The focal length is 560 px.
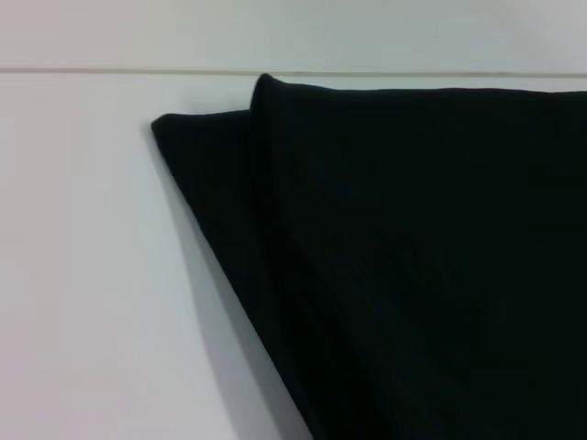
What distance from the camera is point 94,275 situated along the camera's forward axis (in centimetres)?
22.4

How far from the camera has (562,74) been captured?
1.514 feet

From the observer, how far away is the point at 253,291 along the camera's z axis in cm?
23.7

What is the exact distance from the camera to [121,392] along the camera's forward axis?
7.86 inches

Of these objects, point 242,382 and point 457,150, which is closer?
point 242,382

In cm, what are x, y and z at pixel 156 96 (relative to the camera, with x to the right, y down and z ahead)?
(-6.9, -6.7, 29.8)

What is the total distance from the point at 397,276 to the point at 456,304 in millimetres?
31

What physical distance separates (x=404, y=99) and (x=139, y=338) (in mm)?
232

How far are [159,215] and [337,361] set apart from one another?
4.02 inches

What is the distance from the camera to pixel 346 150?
30.6 cm

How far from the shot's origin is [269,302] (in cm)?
23.4

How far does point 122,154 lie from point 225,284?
0.272 ft

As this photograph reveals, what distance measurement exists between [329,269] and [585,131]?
0.883 ft

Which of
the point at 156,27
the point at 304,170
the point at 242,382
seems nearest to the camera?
the point at 242,382

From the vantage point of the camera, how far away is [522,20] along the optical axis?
499 millimetres

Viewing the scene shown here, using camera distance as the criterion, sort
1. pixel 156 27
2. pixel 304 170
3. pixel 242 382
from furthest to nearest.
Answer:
pixel 156 27, pixel 304 170, pixel 242 382

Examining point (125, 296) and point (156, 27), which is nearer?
point (125, 296)

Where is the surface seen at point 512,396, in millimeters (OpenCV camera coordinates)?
(97, 75, 245)

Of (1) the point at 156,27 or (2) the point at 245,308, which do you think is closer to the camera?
(2) the point at 245,308

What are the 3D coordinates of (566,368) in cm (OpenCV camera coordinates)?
(13.0, 6.8, 26.2)

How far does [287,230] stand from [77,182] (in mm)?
95

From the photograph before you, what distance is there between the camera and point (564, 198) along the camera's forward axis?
0.347m

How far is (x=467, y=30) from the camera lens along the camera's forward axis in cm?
45.2
